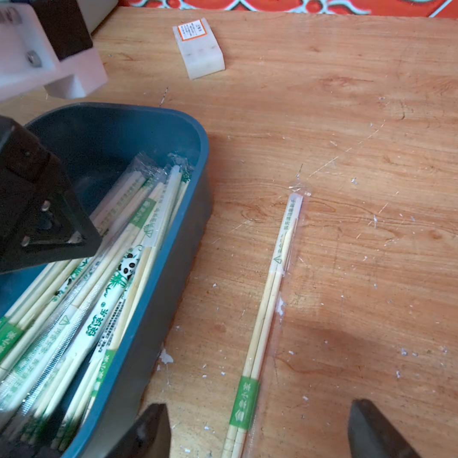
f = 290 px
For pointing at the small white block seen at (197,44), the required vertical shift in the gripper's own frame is up.
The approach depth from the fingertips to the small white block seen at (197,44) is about 0.38m.
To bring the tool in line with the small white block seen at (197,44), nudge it left.
